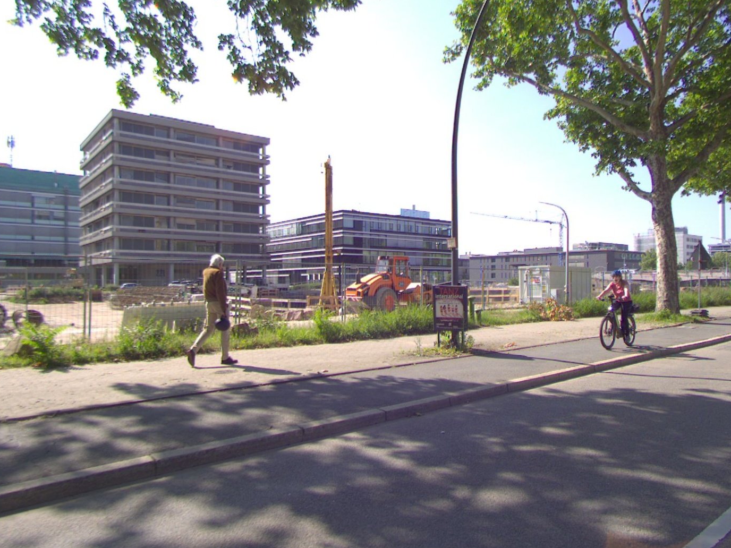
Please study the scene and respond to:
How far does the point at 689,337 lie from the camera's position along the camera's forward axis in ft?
45.7

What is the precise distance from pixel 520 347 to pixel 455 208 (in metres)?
3.27

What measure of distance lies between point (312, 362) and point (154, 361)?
9.30ft

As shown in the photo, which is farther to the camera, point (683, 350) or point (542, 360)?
point (683, 350)

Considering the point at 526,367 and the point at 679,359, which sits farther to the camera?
the point at 679,359

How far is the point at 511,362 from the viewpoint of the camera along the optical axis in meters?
9.50

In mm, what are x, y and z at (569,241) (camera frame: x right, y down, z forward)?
(8774, -1344, 22486)

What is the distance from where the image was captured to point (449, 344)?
11125mm

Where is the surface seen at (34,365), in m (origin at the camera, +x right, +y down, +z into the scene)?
(-5.43, 1.44, 8.77)

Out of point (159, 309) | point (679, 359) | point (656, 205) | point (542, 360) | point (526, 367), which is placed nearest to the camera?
point (526, 367)

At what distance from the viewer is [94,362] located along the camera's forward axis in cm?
928

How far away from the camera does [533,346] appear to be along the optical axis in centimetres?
1168

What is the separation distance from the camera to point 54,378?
7.76 meters

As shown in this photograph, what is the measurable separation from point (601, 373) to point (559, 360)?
77 centimetres

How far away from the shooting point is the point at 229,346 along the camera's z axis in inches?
364

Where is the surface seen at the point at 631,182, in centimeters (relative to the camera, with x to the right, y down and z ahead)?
(1079, -358, 2113)

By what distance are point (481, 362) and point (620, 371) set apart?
98.8 inches

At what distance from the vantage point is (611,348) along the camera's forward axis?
1154cm

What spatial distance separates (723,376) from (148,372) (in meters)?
9.28

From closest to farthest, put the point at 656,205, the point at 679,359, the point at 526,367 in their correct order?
the point at 526,367 → the point at 679,359 → the point at 656,205

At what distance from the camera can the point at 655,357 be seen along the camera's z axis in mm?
11111

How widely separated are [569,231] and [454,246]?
1332 cm

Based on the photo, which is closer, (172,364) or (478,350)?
(172,364)
